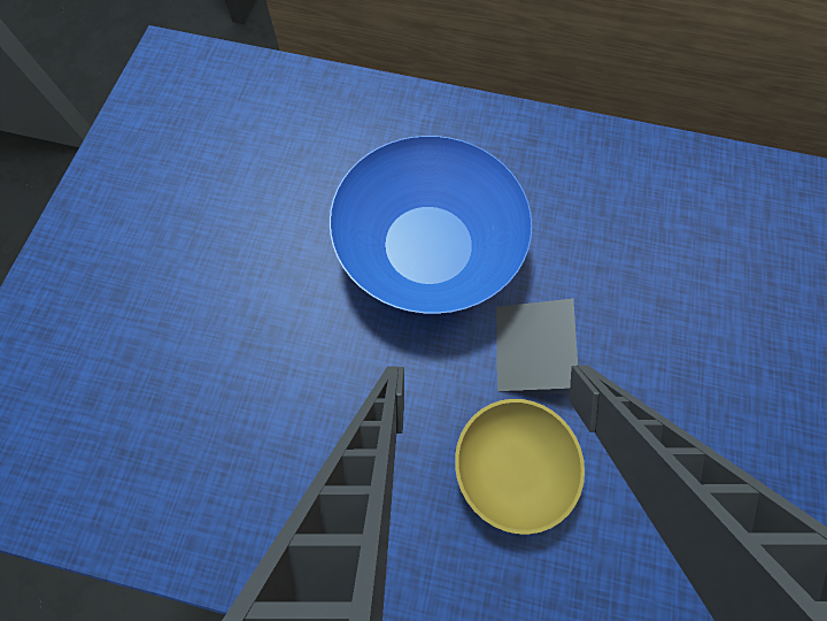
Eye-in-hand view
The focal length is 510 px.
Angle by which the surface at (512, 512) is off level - 42°
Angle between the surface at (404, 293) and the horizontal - 42°
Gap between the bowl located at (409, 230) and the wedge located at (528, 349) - 3.3 cm
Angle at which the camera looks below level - 70°
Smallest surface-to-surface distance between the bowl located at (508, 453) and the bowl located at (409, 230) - 8.3 cm
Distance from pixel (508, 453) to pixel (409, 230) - 23.3 cm
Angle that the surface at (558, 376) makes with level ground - 25°
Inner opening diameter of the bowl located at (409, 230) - 18.1 cm
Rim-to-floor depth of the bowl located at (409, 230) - 5.0 cm
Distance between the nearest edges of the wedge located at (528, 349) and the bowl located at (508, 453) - 1.8 cm
